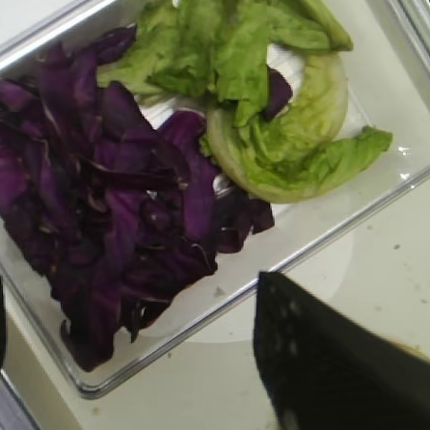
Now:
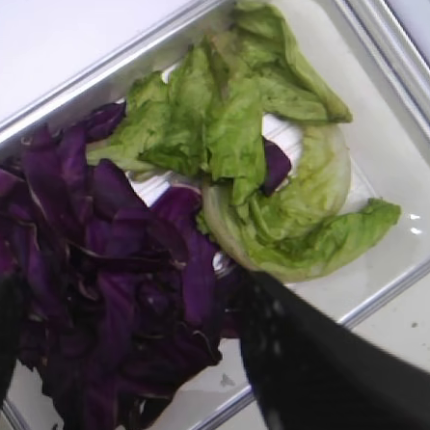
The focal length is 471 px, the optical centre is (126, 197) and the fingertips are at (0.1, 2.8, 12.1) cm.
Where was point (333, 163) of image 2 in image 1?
[331, 92]
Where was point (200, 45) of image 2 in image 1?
out of view
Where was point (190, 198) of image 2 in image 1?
[194, 122]
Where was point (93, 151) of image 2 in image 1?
[103, 73]
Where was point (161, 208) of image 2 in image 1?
[167, 131]
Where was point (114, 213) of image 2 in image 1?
[122, 133]
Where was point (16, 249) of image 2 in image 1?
[29, 164]
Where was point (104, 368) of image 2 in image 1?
[109, 276]
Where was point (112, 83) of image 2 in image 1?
[123, 5]
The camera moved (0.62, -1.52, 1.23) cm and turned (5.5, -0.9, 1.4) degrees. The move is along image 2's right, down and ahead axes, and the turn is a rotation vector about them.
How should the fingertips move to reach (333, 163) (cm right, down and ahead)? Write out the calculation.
In image 1: (331, 92)
Lens distortion: small
Without the rotation = (331, 92) rotated by (-5.5, 0.9, -1.4) degrees = (334, 133)
Shift in y = 133 - 163 = -30 px
Pixels from centre = 133 - 197 = -64 px
Depth = (focal length * move down - pixels from centre * move ahead) / shift = (471 * (-1.52) - (-64) * 1.23) / (-30) = (-715.92 - (-78.72)) / (-30) = -637.2 / (-30) = 21.2 cm
Right of the camera = (x - centre x) * depth / focal length = (333 - 126) * 21.2 / 471 = 9.3 cm
Down from the camera = (y - centre y) * depth / focal length = (163 - 197) * 21.2 / 471 = -1.5 cm
Offset = (right, down, depth) - fingertips = (9.3, -1.5, 21.2) - (0.1, 2.8, 12.1) = (9.2, -4.3, 9.1) cm
Between the fingers? no
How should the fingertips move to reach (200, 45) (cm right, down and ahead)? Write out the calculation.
In image 1: out of view, so can't triangulate
Estimated depth ~ 21.1 cm
Right of the camera = (x - centre x) * depth / focal length = (200 - 126) * 21.1 / 471 = 3.3 cm
Down from the camera = (y - centre y) * depth / focal length = (45 - 197) * 21.1 / 471 = -6.8 cm
Offset = (right, down, depth) - fingertips = (3.3, -6.8, 21.1) - (0.1, 2.8, 12.1) = (3.2, -9.6, 9.0) cm
Between the fingers? no
